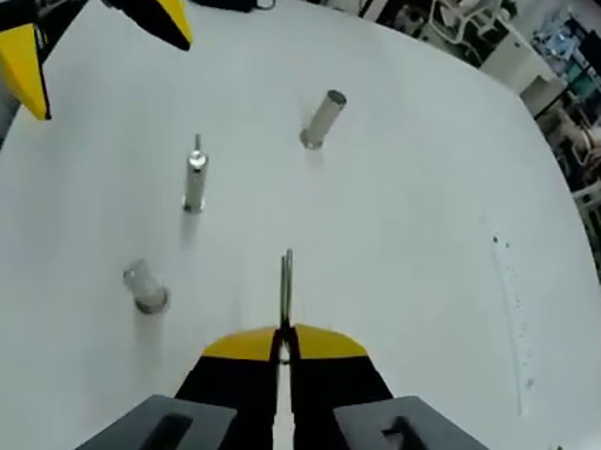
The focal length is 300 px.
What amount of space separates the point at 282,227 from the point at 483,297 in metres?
0.258

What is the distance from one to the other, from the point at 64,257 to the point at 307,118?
27.3 cm

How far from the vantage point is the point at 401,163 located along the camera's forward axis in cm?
34.1

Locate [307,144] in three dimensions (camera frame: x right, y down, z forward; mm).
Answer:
(8, -81, 297)

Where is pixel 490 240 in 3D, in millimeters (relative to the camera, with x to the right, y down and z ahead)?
(260, 27, 353)

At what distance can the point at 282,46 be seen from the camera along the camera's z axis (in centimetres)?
36.2

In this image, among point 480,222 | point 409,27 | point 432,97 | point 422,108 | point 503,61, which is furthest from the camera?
point 503,61

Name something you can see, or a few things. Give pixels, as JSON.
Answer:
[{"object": "cotter pin", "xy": [286, 281]}]

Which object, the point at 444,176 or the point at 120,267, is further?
the point at 444,176

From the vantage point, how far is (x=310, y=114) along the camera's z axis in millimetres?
320

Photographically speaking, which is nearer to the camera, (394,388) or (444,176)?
(394,388)

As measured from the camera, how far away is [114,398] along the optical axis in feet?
0.495

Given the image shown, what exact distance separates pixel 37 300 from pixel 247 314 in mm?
161

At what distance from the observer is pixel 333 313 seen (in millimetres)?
236

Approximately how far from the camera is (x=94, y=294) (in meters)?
0.174

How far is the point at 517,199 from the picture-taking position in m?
0.436

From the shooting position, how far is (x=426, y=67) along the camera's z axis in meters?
0.508

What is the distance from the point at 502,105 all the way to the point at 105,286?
87.1 cm
